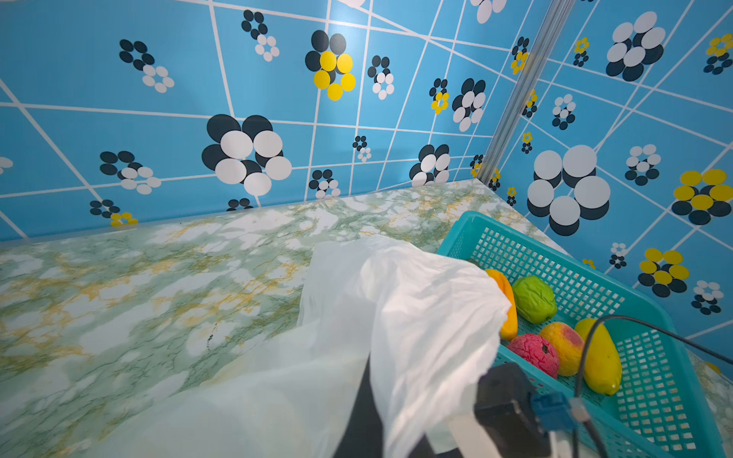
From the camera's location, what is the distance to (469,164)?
0.854 meters

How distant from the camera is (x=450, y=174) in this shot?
0.842 metres

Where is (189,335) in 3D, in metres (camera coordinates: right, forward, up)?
(-0.264, 0.350, -0.157)

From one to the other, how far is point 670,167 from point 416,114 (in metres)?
0.538

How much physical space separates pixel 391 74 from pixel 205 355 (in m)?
0.571

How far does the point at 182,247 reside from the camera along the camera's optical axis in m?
0.451

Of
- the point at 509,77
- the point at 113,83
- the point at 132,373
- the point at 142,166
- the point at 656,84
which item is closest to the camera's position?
the point at 132,373

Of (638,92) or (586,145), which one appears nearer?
(638,92)

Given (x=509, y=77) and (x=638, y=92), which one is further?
(x=509, y=77)

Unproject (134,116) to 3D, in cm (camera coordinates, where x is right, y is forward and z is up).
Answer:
(-39.8, 41.0, 14.3)

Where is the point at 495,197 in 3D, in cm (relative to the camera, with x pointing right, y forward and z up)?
(35.0, 79.6, 4.4)

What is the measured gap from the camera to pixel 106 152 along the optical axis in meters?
0.419

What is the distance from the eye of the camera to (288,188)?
0.605m

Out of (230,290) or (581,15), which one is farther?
(581,15)

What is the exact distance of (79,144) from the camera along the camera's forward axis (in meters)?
0.399

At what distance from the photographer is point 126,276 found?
0.395 meters

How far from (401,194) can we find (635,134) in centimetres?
53.4

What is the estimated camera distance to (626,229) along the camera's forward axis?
59.6 centimetres

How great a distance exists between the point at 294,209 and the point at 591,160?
0.726m

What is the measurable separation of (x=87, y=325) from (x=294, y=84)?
1.493 feet

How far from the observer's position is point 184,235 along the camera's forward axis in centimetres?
47.2

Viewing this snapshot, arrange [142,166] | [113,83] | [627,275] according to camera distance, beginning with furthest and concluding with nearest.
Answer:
[627,275] > [142,166] > [113,83]

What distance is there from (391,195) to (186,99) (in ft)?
1.524
